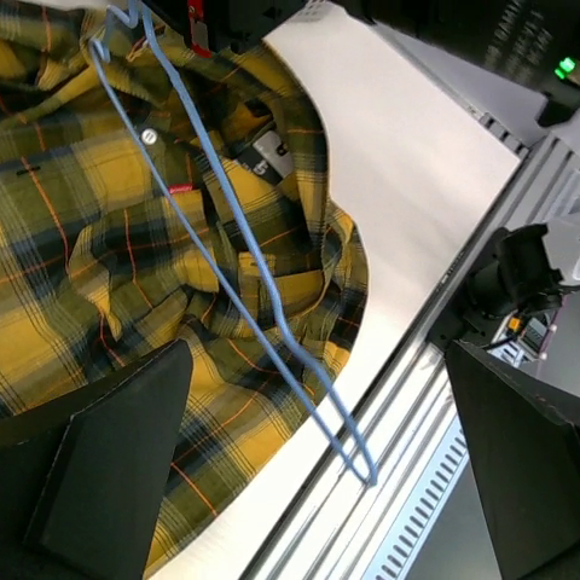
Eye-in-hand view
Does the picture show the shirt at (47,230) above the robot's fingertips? yes
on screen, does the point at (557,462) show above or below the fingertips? below
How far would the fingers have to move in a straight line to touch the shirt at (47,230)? roughly 339 mm
